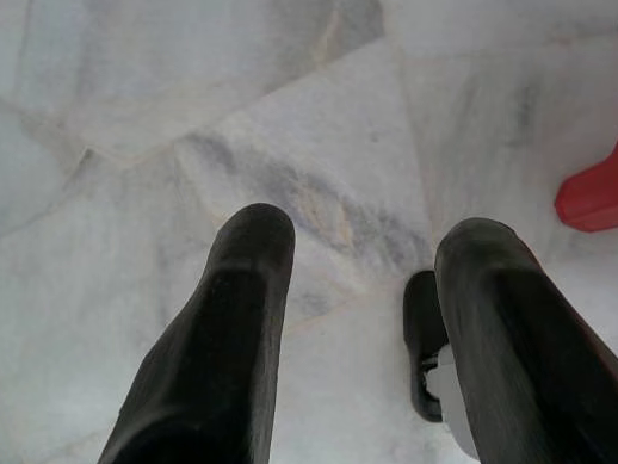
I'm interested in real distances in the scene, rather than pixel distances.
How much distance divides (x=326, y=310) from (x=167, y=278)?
22.6cm

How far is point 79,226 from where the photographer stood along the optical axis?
70.3cm

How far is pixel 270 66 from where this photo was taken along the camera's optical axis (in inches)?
27.32

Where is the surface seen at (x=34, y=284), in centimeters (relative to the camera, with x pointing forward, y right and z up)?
(70.3, -39.1, -7.4)

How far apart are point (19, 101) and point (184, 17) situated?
0.277 meters

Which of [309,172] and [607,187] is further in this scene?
[309,172]

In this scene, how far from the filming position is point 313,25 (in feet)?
2.272

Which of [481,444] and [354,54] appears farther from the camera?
[354,54]

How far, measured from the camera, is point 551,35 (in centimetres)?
65.8

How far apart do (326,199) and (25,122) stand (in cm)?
46.4

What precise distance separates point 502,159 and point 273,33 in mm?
373

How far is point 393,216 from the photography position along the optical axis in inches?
25.84

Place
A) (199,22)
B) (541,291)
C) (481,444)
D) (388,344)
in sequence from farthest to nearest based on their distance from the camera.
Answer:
(199,22) → (388,344) → (481,444) → (541,291)

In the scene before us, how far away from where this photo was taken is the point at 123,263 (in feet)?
2.271

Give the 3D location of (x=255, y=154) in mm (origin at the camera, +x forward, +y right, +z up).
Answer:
(685, -75, 110)

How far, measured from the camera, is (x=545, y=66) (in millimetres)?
654

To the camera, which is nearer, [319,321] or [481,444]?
[481,444]

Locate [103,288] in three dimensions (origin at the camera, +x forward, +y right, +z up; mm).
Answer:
(692, -289, -79)

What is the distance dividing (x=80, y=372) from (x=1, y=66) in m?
0.474

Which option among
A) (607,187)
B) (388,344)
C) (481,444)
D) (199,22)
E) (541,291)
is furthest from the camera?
(199,22)

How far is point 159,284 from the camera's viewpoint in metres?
0.684

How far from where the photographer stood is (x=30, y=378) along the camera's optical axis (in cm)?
69.1

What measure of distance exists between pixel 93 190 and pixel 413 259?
1.525 ft
